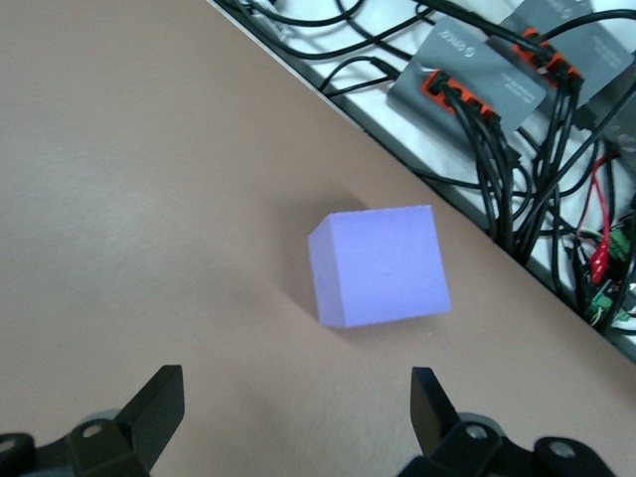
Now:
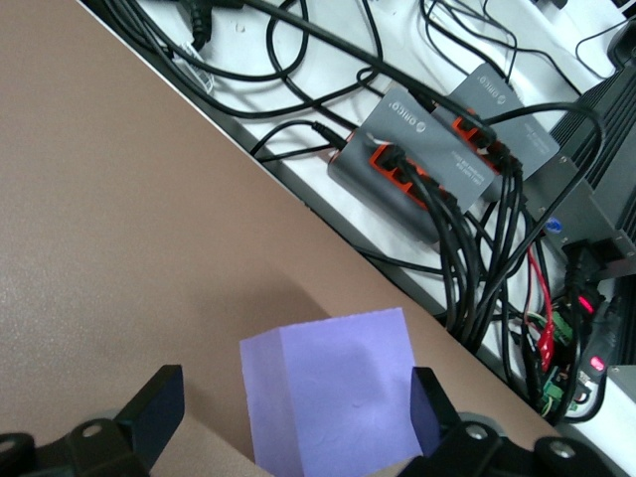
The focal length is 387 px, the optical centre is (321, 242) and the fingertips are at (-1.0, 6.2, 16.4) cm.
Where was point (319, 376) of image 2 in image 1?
[358, 250]
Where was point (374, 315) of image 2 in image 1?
[405, 209]
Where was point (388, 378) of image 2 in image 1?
[414, 256]
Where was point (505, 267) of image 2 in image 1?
[552, 183]
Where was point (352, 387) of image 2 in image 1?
[384, 260]
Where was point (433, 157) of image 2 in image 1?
[482, 80]
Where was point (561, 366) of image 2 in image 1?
[615, 279]
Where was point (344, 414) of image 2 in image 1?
[377, 278]
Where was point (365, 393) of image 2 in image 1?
[394, 265]
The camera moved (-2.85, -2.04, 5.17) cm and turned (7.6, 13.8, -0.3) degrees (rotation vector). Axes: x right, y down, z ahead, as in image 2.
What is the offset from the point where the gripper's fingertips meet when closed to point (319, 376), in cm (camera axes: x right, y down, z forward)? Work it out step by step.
Same point in image 1: (358, 250)
Lens distortion: small
Corrected for the turn = (358, 250) rotated by (-7.6, -13.8, 0.3) degrees = (264, 302)
Shift in y = 302 - 376 = -74 px
Pixels from centre = 302 - 242 = 60 px
Depth = (focal length * move down - pixels from centre * move ahead) / shift = (387 * (-2.04) - 60 * 5.17) / (-74) = (-789.48 - 310.2) / (-74) = -1099.68 / (-74) = 14.9 cm
Right of the camera = (x - centre x) * depth / focal length = (319 - 321) * 14.9 / 387 = -0.1 cm
Down from the camera = (y - centre y) * depth / focal length = (376 - 242) * 14.9 / 387 = 5.2 cm
From the fingertips = (right, down, depth) - fingertips = (-0.1, 5.2, 14.9) - (-1.0, 6.2, 16.4) = (0.9, -1.0, -1.5) cm
Between the fingers? maybe
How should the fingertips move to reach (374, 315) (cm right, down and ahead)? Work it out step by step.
Same point in image 1: (405, 209)
Lens distortion: small
Corrected for the turn = (405, 209) rotated by (-7.6, -13.8, 0.3) degrees = (310, 261)
Shift in x = 310 - 374 = -64 px
Pixels from centre = 310 - 321 = -11 px
Depth = (focal length * move right - pixels from centre * move ahead) / shift = (387 * (-2.85) - (-11) * 5.17) / (-64) = (-1102.95 - (-56.87)) / (-64) = -1046.08 / (-64) = 16.3 cm
Right of the camera = (x - centre x) * depth / focal length = (374 - 321) * 16.3 / 387 = 2.2 cm
Down from the camera = (y - centre y) * depth / focal length = (315 - 242) * 16.3 / 387 = 3.1 cm
From the fingertips = (right, down, depth) - fingertips = (2.2, 3.1, 16.3) - (-1.0, 6.2, 16.4) = (3.2, -3.1, -0.1) cm
Between the fingers? no
